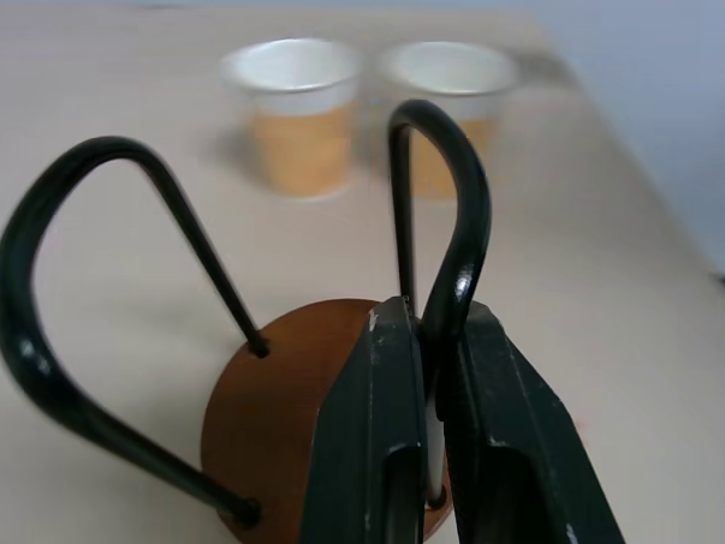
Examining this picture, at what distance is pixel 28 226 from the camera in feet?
0.28

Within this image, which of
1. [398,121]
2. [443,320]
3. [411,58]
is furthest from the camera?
[411,58]

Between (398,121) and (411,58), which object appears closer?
(398,121)

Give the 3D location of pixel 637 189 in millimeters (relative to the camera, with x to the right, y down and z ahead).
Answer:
(193, -58, 327)

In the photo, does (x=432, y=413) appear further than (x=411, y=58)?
No

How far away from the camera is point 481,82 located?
281 millimetres

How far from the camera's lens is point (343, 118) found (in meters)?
0.30

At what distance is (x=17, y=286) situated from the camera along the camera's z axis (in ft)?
0.26

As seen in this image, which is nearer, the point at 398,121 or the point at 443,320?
the point at 443,320

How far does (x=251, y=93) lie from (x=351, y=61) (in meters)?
0.07

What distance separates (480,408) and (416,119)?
5.6 centimetres

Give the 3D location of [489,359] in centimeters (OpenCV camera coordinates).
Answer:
(1.9, 1.3, 7.1)

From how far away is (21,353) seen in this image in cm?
7.4

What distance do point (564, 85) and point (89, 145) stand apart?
16.84 inches

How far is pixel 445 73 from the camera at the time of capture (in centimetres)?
29.7

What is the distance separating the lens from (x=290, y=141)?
288 mm

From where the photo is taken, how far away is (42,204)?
0.284 ft

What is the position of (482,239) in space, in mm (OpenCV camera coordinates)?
(19, -5, 75)

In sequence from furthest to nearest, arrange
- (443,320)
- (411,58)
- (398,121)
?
(411,58) > (398,121) > (443,320)

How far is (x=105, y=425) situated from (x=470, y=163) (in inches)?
3.25

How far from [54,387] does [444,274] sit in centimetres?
6.6

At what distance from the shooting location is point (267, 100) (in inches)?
10.55
